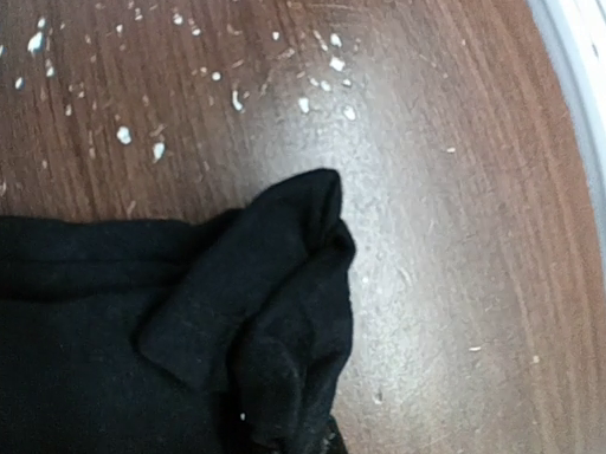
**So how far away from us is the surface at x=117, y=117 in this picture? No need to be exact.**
9 cm

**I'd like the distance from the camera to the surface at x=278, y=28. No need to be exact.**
10 cm

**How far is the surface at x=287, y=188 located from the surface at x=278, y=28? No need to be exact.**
5 cm

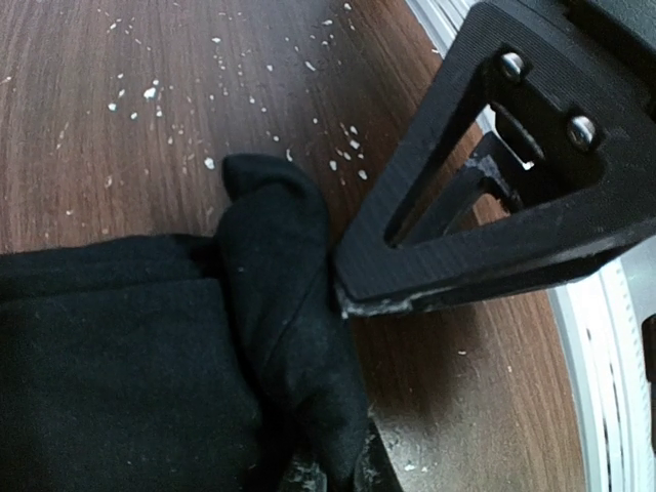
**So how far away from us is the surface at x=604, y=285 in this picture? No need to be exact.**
22 cm

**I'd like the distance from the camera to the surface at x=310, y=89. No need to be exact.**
14 cm

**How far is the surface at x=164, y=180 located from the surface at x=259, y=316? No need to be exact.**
6 cm

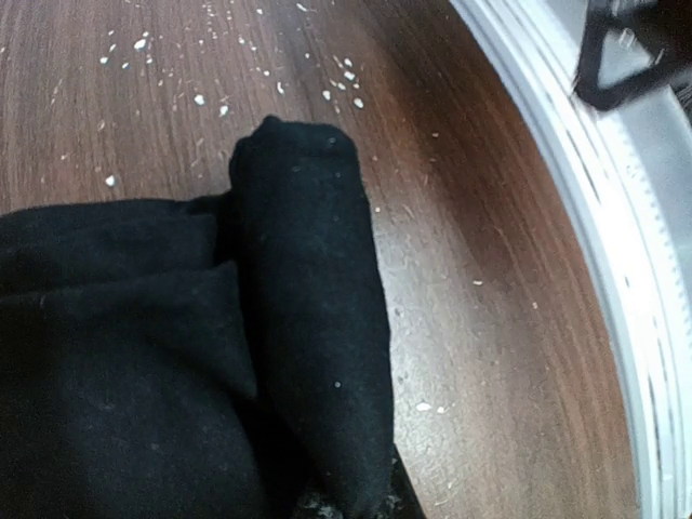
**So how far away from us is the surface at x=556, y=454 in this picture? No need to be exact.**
13 cm

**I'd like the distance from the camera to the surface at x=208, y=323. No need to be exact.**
7 cm

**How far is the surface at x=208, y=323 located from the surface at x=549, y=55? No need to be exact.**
30 cm

